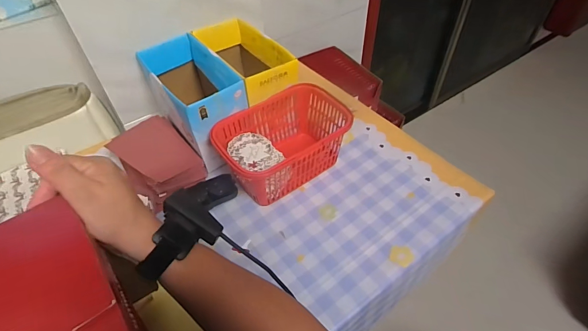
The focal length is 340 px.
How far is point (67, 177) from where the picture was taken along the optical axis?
10.80 inches

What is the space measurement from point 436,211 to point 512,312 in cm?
64.4

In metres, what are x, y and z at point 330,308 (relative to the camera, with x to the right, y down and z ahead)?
(0.051, 0.198, 0.466)

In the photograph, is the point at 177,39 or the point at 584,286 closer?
the point at 177,39

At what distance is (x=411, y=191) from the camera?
0.60 meters

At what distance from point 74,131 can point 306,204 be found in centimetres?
48.3

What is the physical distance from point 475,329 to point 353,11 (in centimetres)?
105.2

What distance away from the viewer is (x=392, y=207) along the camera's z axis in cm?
58.0

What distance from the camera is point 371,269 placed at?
1.654 ft

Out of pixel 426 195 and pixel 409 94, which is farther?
pixel 409 94

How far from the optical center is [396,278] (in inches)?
19.83

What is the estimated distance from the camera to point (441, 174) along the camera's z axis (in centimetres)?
61.7

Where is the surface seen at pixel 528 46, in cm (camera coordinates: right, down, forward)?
(161.9, -82.1, 232.7)

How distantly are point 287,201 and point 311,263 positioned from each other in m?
0.12

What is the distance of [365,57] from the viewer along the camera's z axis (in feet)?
3.97

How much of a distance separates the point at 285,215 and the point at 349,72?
1.799 ft

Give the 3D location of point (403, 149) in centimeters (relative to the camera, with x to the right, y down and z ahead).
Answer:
(21.9, -3.2, 67.6)

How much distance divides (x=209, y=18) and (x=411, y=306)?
106.3 centimetres

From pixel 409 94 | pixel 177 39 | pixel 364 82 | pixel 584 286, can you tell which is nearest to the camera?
pixel 177 39

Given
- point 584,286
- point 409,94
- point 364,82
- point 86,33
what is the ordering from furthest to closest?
1. point 409,94
2. point 584,286
3. point 364,82
4. point 86,33

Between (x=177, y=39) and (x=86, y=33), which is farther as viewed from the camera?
(x=177, y=39)

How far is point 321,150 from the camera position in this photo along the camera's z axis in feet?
1.86

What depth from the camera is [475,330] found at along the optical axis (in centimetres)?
102.1
